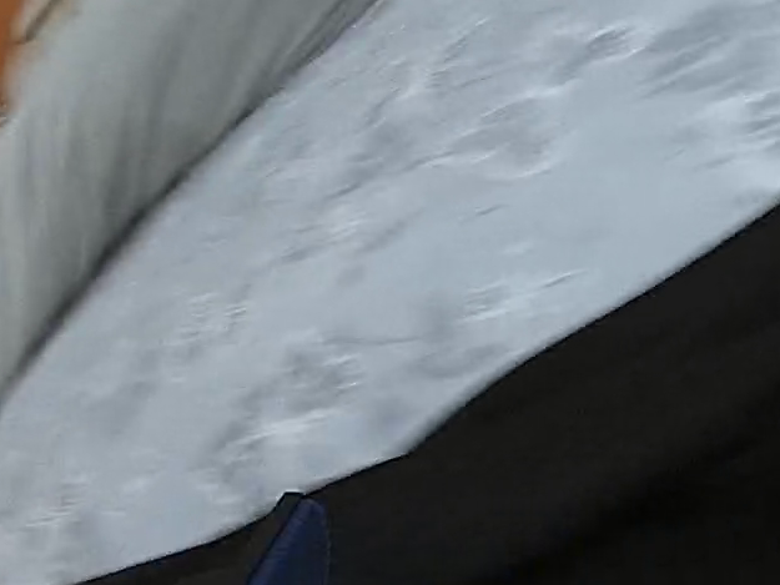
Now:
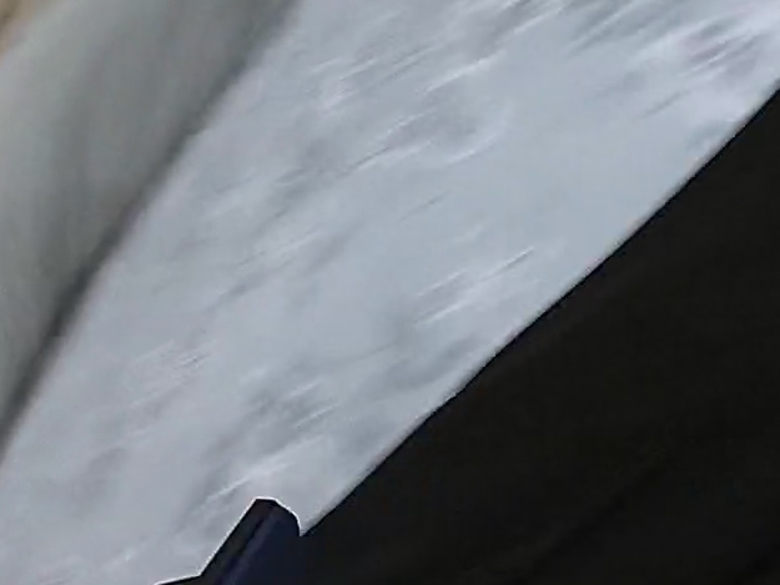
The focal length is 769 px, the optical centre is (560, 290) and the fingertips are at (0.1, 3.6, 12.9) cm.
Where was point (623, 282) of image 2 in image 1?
[646, 319]
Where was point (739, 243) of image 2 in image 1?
[754, 303]
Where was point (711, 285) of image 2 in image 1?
[722, 335]
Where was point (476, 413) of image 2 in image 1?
[493, 411]
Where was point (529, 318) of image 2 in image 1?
[557, 336]
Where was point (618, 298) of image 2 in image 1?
[638, 332]
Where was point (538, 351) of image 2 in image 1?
[558, 366]
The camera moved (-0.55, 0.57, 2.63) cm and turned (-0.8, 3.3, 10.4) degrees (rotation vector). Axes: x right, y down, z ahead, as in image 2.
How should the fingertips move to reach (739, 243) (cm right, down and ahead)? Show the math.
In image 1: (754, 303)
Lens distortion: small
With the camera's turn undone = (754, 303) rotated by (0.8, -3.3, -10.4) degrees = (706, 261)
Parallax in x = 706 − 739 = -33 px
Pixels from centre = 706 − 560 = 146 px
Depth = (focal length × move right − pixels from centre × move ahead) / parallax = (769 × (-0.55) − 146 × 2.63) / (-33) = (-422.95 − 383.98) / (-33) = -806.93 / (-33) = 24.5 cm
Right of the camera = (x − centre x) × depth / focal length = (739 − 560) × 24.5 / 769 = 5.7 cm
Down from the camera = (y − centre y) × depth / focal length = (243 − 290) × 24.5 / 769 = -1.5 cm
Offset = (right, down, depth) − fingertips = (5.7, -1.5, 24.5) − (0.1, 3.6, 12.9) = (5.6, -5.1, 11.6) cm
Between the fingers? no
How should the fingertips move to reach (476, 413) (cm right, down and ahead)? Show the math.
In image 1: (493, 411)
Lens distortion: small
With the camera's turn undone = (493, 411) rotated by (0.8, -3.3, -10.4) degrees = (471, 415)
Parallax in x = 471 − 476 = -5 px, too small to triangulate
Estimated depth ≈ 27.0 cm
Right of the camera = (x − centre x) × depth / focal length = (476 − 560) × 27.0 / 769 = -2.9 cm
Down from the camera = (y − centre y) × depth / focal length = (413 − 290) × 27.0 / 769 = 4.3 cm
Offset = (right, down, depth) − fingertips = (-2.9, 4.3, 27.0) − (0.1, 3.6, 12.9) = (-3.0, 0.7, 14.1) cm
Between the fingers? no
